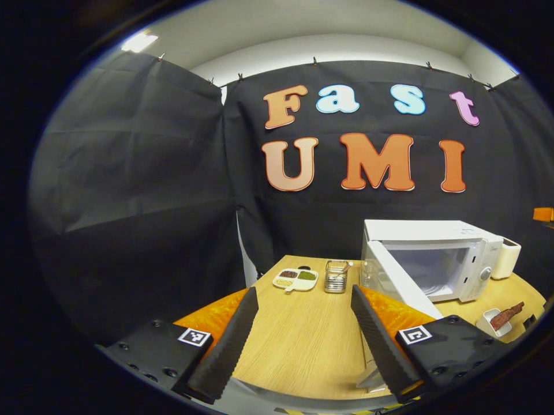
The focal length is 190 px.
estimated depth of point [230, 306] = 11.1 cm
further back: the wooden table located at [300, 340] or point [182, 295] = point [182, 295]
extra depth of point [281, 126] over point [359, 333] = 64.5 cm
